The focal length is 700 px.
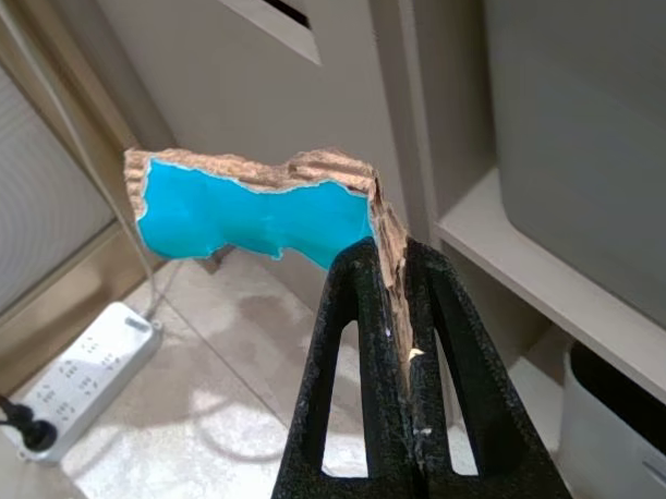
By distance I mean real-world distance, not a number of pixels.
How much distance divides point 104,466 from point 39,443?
0.294 ft

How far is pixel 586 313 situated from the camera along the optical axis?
404 mm

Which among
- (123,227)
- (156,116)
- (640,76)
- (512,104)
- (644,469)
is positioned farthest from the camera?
(123,227)

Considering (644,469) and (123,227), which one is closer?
(644,469)

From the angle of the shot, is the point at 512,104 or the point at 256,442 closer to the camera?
the point at 512,104

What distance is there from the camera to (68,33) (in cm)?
68.6

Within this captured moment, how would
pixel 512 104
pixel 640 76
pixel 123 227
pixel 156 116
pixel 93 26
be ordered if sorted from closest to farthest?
pixel 640 76
pixel 512 104
pixel 93 26
pixel 156 116
pixel 123 227

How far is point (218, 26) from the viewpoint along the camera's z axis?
0.46m

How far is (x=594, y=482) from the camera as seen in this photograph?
2.147ft

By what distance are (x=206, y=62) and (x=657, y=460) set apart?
1.430 ft

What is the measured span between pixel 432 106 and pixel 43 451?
0.76 m

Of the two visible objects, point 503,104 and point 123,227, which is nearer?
point 503,104

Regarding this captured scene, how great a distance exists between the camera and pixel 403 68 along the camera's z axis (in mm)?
349

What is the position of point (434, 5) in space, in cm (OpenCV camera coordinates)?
(4.6, -11.0, 32.6)

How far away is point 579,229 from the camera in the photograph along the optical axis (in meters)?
0.38

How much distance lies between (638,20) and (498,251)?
0.21 m

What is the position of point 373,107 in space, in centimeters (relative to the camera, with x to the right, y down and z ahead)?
(2.1, -7.4, 37.1)

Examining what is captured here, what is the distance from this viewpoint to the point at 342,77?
376mm

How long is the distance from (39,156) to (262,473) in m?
0.47

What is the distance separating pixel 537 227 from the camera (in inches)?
16.36

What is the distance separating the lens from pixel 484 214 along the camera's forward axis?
45.1 cm

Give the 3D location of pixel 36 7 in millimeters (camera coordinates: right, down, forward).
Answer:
(-272, -221, 650)

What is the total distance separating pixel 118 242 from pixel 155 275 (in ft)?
0.30
